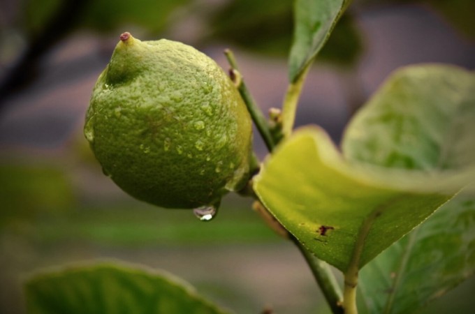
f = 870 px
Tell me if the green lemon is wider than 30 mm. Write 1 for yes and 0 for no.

1

